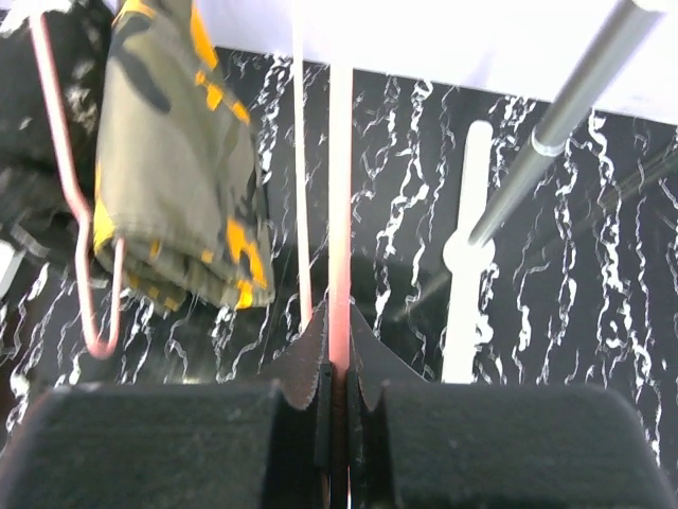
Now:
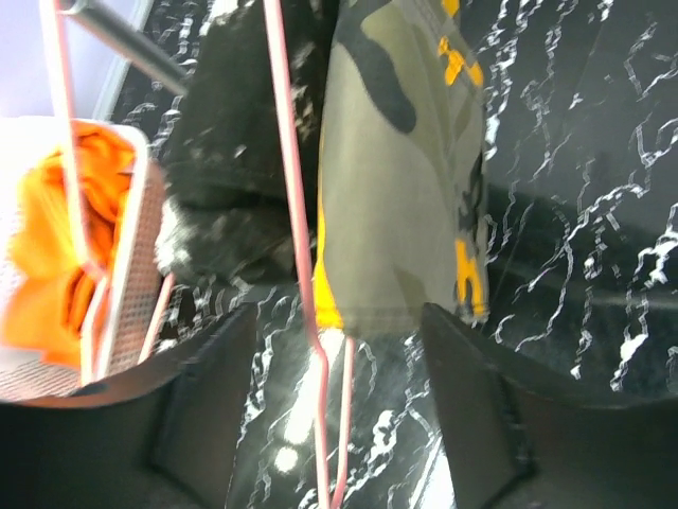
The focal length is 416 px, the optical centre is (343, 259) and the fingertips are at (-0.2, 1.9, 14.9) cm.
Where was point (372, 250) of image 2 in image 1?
[135, 177]
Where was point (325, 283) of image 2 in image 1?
[103, 209]
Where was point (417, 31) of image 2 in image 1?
[170, 57]
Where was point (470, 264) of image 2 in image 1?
[249, 246]
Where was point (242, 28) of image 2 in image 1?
[24, 40]
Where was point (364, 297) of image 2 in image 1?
[129, 207]
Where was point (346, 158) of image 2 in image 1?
[115, 123]
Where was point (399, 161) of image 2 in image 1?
[157, 129]
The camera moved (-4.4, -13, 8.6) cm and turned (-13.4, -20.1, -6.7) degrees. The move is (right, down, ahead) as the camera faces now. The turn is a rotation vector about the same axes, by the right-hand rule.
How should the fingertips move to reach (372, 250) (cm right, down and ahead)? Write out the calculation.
Match in image 1: (135, 177)
Lens distortion: small
Without the rotation = (135, 177) rotated by (13.4, 20.1, 6.7) degrees = (303, 67)
Shift in y = 67 − 250 = -183 px
Pixels from centre = 67 − 259 = -192 px
Depth = (focal length × move down − pixels from centre × move ahead) ÷ shift = (416 × (-13) − (-192) × 8.6) ÷ (-183) = (-5408 − (-1651.2)) ÷ (-183) = -3756.8 ÷ (-183) = 20.5 cm
Right of the camera = (x − centre x) × depth ÷ focal length = (372 − 343) × 20.5 ÷ 416 = 1.4 cm
Down from the camera = (y − centre y) × depth ÷ focal length = (250 − 259) × 20.5 ÷ 416 = -0.4 cm
From the fingertips = (right, down, depth) − fingertips = (1.4, -0.4, 20.5) − (-0.2, 1.9, 14.9) = (1.6, -2.3, 5.6) cm
Is that point where the fingertips would close? no
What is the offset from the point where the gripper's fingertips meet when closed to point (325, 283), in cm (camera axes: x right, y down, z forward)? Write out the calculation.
Match in image 1: (103, 209)
Lens distortion: small
Without the rotation = (103, 209) rotated by (13.4, 20.1, 6.7) degrees = (275, 99)
Shift in y = 99 − 283 = -184 px
Pixels from centre = 99 − 259 = -160 px
Depth = (focal length × move down − pixels from centre × move ahead) ÷ shift = (416 × (-13) − (-160) × 8.6) ÷ (-184) = (-5408 − (-1376)) ÷ (-184) = -4032 ÷ (-184) = 21.9 cm
Right of the camera = (x − centre x) × depth ÷ focal length = (325 − 343) × 21.9 ÷ 416 = -0.9 cm
Down from the camera = (y − centre y) × depth ÷ focal length = (283 − 259) × 21.9 ÷ 416 = 1.3 cm
From the fingertips = (right, down, depth) − fingertips = (-0.9, 1.3, 21.9) − (-0.2, 1.9, 14.9) = (-0.7, -0.6, 7.0) cm
Is that point where the fingertips would close? no
